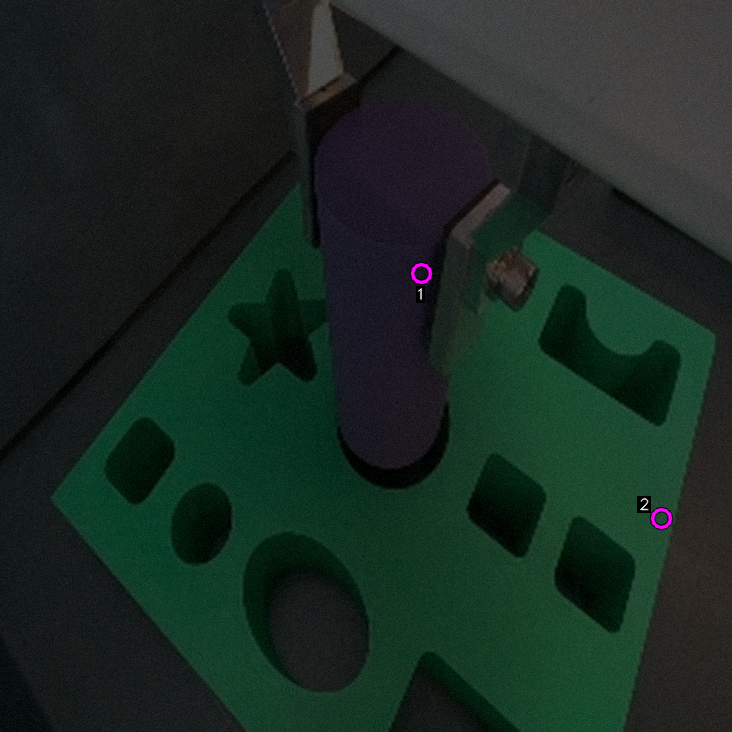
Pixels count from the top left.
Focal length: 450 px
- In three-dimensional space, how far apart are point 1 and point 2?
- 143 mm.
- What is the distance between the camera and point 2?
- 186 mm.
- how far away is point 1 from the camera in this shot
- 126 mm.
